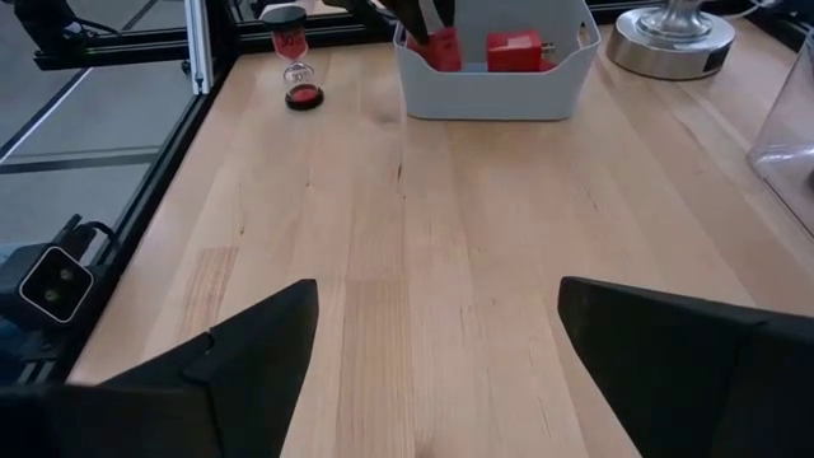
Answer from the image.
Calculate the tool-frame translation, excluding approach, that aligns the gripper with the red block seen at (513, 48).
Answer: right 9.9 cm, then up 7.9 cm
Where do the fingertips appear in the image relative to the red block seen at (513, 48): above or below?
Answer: below
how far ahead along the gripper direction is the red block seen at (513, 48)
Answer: 36.3 cm
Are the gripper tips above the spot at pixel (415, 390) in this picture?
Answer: yes
